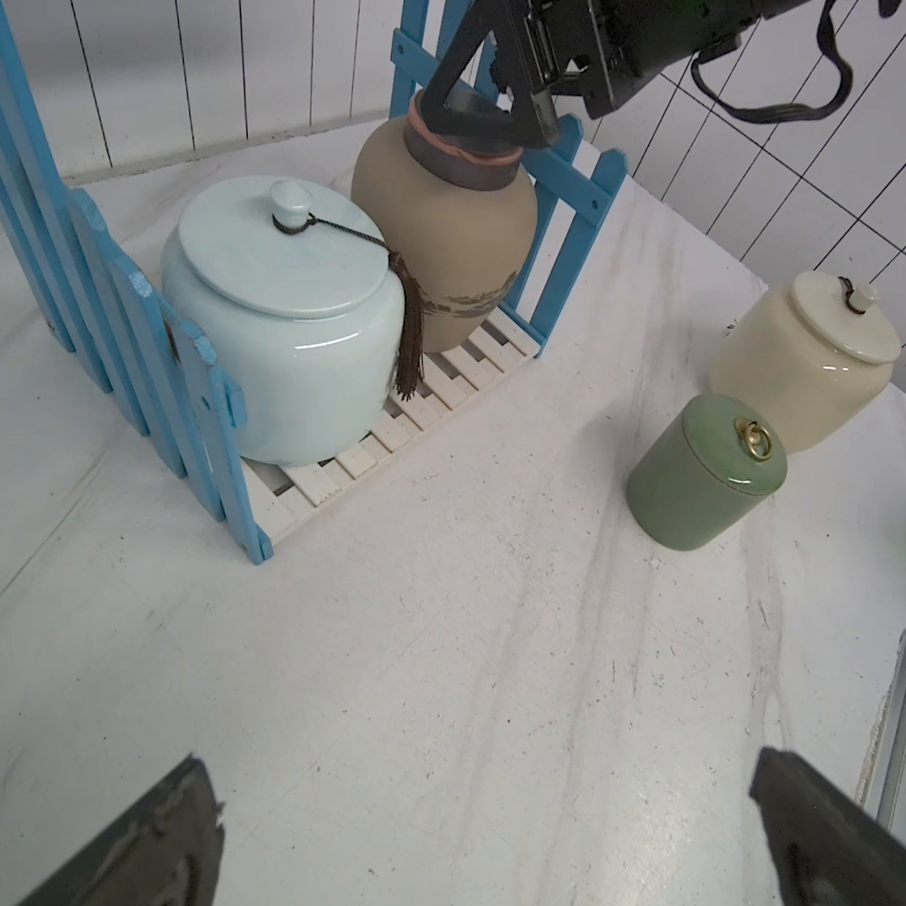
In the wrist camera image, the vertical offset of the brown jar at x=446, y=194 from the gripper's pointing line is 7.8 centimetres up.
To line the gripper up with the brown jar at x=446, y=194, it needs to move 1.6 centimetres left.
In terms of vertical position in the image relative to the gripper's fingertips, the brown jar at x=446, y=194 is further up.
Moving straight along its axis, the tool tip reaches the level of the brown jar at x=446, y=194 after 28.6 centimetres.
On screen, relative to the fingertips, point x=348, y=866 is lower.
